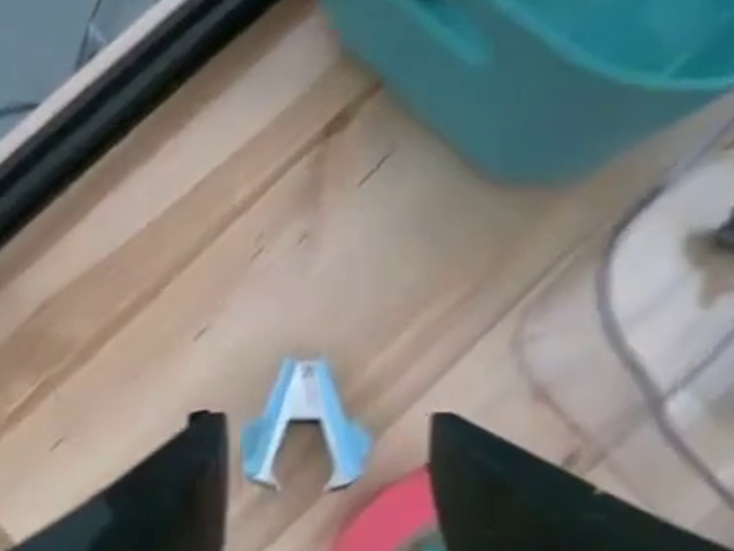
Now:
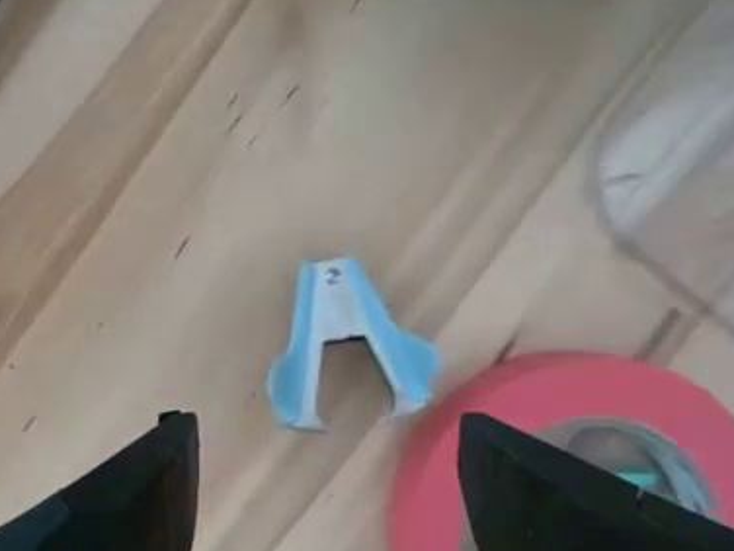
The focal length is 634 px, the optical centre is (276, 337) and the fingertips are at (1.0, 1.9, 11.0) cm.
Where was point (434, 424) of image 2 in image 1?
[361, 506]
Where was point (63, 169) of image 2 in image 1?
[131, 261]
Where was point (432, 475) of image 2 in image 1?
[352, 542]
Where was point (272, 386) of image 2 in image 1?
[244, 444]
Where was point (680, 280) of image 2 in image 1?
[582, 428]
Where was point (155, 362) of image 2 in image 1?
[163, 411]
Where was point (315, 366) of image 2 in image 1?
[278, 435]
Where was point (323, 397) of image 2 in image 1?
[282, 462]
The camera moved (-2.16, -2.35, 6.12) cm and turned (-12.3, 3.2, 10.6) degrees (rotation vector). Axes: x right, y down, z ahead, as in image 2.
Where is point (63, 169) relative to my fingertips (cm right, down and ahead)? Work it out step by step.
In image 1: (131, 261)
Lens distortion: small, but the point shifts too little to triangulate reliably
Depth ≈ 20.1 cm
Right of the camera = (x - centre x) · depth / focal length = (63 - 276) · 20.1 / 634 = -6.8 cm
Down from the camera = (y - centre y) · depth / focal length = (169 - 337) · 20.1 / 634 = -5.3 cm
Offset = (right, down, depth) - fingertips = (-6.8, -5.3, 20.1) - (1.0, 1.9, 11.0) = (-7.8, -7.2, 9.1) cm
Is that point where the fingertips would close? no
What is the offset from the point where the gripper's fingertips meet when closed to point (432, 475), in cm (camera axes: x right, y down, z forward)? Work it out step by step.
In image 1: (352, 542)
Lens distortion: small
With the camera's turn undone = (352, 542) rotated by (12.3, -3.2, -10.6) degrees = (336, 386)
Parallax in x = 336 - 432 = -96 px
Pixels from centre = 336 - 276 = 60 px
Depth = (focal length · move right - pixels from centre · move ahead) / parallax = (634 · (-2.16) - 60 · 6.12) / (-96) = (-1369.44 - 367.2) / (-96) = -1736.64 / (-96) = 18.1 cm
Right of the camera = (x - centre x) · depth / focal length = (432 - 276) · 18.1 / 634 = 4.5 cm
Down from the camera = (y - centre y) · depth / focal length = (475 - 337) · 18.1 / 634 = 3.9 cm
Offset = (right, down, depth) - fingertips = (4.5, 3.9, 18.1) - (1.0, 1.9, 11.0) = (3.5, 2.0, 7.1) cm
Is that point where the fingertips would close? no
